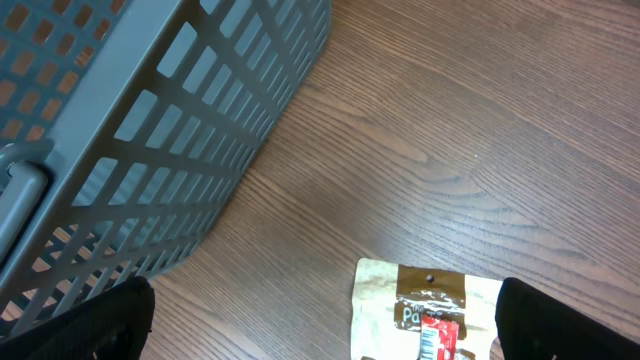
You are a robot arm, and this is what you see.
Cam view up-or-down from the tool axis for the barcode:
Down.
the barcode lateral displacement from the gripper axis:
Right: 11cm.
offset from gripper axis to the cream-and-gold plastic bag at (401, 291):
Right: 8cm, down: 18cm.
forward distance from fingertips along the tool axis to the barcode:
14cm.
